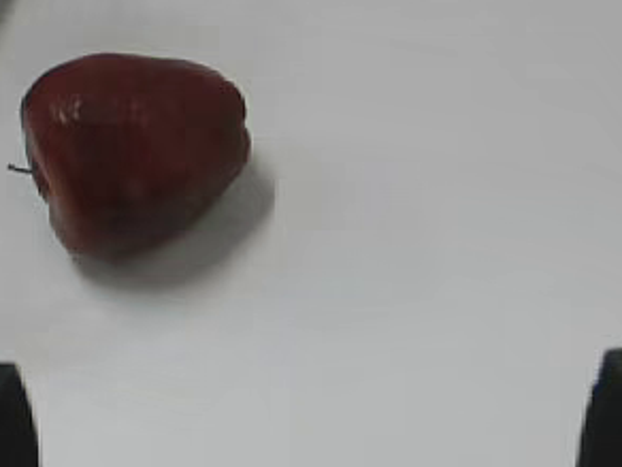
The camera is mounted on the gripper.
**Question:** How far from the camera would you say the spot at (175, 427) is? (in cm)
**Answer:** 35.9 cm.

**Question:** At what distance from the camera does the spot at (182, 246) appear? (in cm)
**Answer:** 40.0 cm.

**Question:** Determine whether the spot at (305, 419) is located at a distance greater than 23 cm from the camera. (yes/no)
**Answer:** Yes.

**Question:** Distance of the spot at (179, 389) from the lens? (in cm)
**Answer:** 36.7 cm.

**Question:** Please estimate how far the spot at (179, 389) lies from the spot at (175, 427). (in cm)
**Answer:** 1.4 cm.

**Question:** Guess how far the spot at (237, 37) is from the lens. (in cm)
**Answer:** 46.2 cm.

